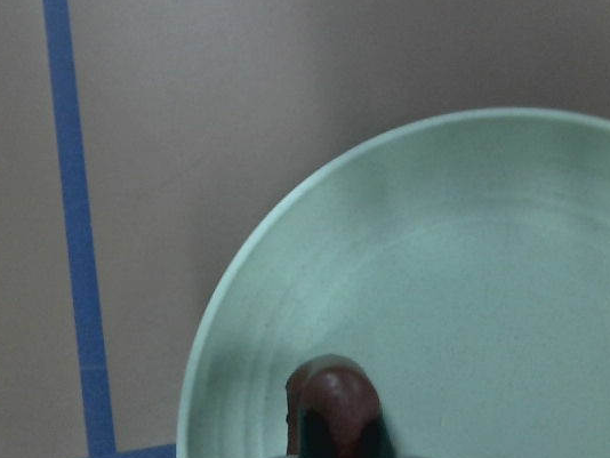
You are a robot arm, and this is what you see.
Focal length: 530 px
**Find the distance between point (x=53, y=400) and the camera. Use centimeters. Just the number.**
18.2

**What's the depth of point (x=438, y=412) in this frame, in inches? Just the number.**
6.7

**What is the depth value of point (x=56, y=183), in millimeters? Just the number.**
195

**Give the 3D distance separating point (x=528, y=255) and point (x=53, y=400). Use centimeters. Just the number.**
17.0

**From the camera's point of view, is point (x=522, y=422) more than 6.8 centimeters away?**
Yes.

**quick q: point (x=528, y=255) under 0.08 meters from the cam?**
No.

